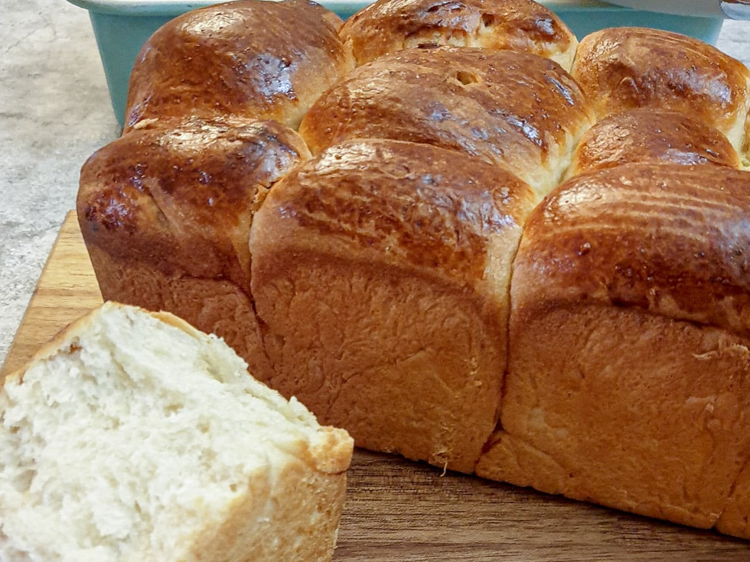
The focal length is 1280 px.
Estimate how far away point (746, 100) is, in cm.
37.2
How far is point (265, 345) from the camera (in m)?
0.370
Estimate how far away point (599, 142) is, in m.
0.351
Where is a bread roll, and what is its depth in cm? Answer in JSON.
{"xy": [391, 293], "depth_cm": 34.2}
